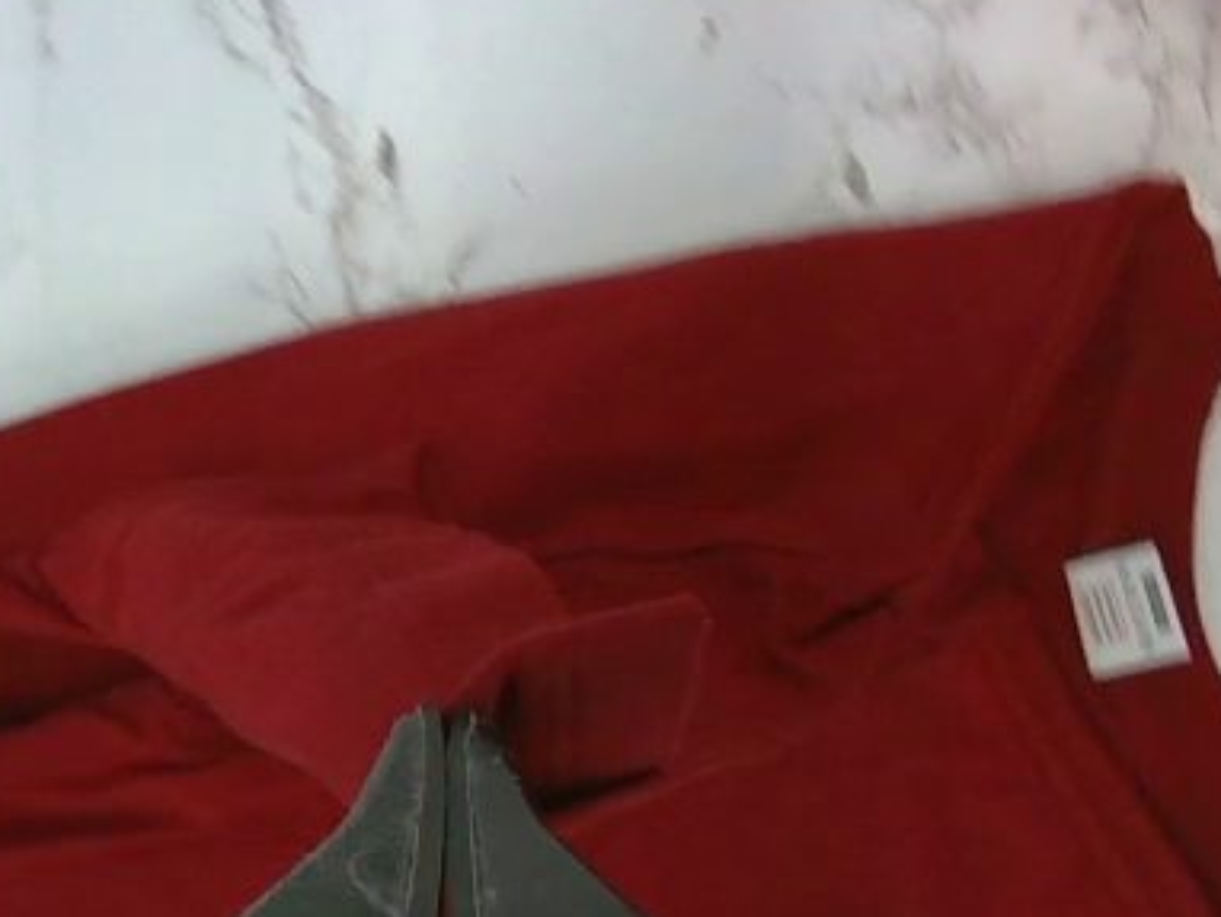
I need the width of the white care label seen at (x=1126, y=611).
approximately 2.1 cm
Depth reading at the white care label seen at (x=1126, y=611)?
approximately 28.9 cm
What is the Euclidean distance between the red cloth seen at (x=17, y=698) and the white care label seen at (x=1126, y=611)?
approximately 29.8 cm
